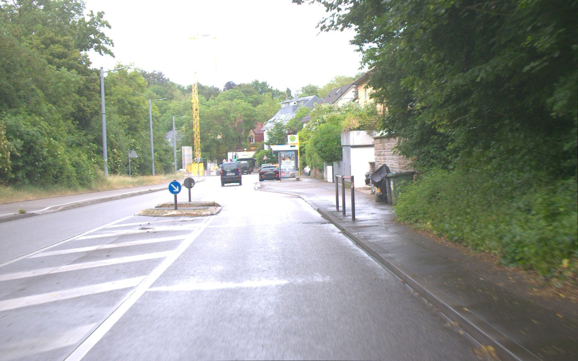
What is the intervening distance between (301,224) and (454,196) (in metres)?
8.11

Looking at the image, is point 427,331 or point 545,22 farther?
point 545,22

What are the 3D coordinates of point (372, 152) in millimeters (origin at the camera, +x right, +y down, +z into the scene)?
(4405, -1279, 53318)

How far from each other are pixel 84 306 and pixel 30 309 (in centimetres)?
58

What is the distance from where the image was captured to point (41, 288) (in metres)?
12.6

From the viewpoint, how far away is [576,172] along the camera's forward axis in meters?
15.5

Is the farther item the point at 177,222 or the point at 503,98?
the point at 177,222

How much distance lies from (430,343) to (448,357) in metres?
0.66

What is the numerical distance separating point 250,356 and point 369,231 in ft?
42.5

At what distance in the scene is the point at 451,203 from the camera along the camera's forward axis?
18.0 m

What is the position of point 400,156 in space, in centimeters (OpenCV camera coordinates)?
(410, -73, 3732)

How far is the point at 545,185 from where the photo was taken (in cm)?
1555

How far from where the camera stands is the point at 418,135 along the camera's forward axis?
29.6 m

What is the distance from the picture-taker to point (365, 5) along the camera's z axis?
1524 cm

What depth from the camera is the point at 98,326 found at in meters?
9.62

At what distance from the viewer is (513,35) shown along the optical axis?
47.6 feet

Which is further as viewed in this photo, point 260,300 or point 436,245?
point 436,245

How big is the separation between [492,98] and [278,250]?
14.8 feet

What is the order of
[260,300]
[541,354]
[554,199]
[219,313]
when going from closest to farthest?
[541,354]
[219,313]
[260,300]
[554,199]

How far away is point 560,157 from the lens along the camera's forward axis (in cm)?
1537

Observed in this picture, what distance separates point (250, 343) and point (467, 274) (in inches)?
188

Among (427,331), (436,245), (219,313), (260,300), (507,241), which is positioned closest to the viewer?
(427,331)

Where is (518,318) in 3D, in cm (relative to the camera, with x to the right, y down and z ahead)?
(208, 127, 930)
